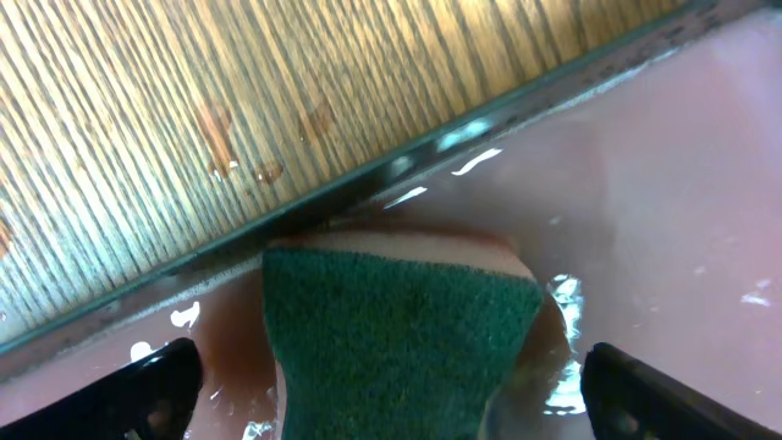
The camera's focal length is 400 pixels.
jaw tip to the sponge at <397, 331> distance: 22 mm
